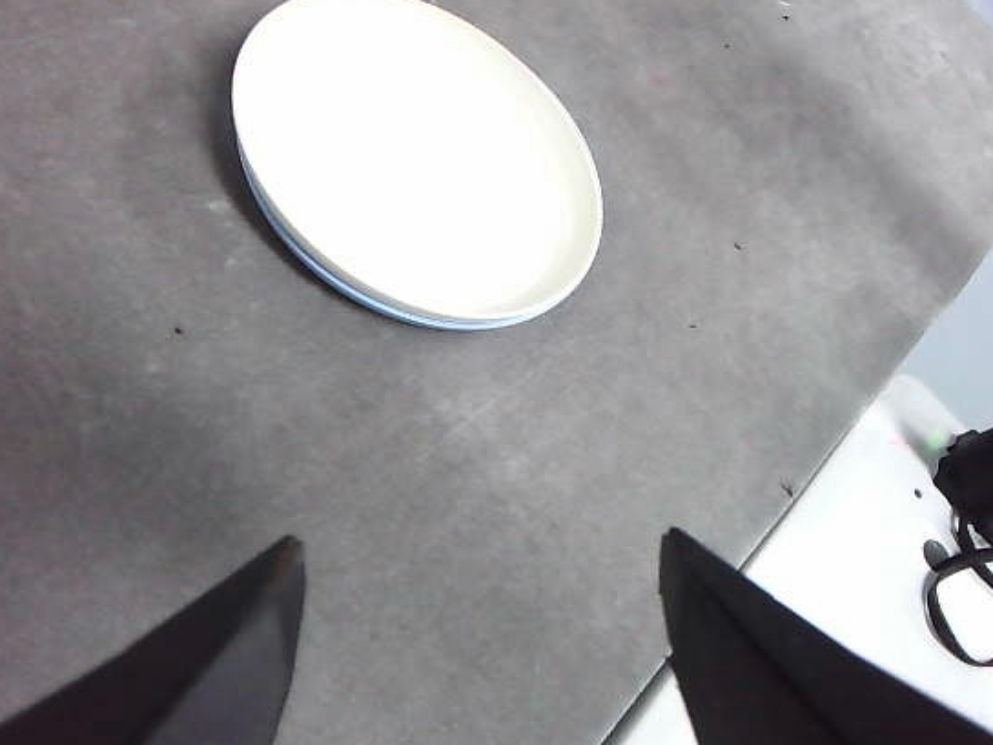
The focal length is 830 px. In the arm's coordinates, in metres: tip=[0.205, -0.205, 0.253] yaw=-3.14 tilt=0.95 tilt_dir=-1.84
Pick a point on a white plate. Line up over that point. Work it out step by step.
White plate: pixel (418, 164)
Going straight down, the gripper lands at: (273, 743)
Gap right in the picture ≈ 0.038 m
Gap up in the picture ≈ 0.288 m
Picture right, in the arm's axes = (cos(yaw), sin(yaw)) = (cos(-3.14), sin(-3.14)) = (-1.000, -0.002)
Picture up, in the arm's axes = (-sin(yaw), cos(yaw)) = (0.002, -1.000)
Move = gap right * picture right + gap up * picture up = 0.038 * (-1.000, -0.002) + 0.288 * (0.002, -1.000) = (-0.037, -0.288) m
New position = tip + move = (0.205, -0.205) + (-0.037, -0.288) = (0.168, -0.493) m
Distance to move = sqrt((-0.037)^2 + (-0.288)^2) = 0.290 m
Already lined up (within 0.02 m)? 0.290 >= 0.02, so no
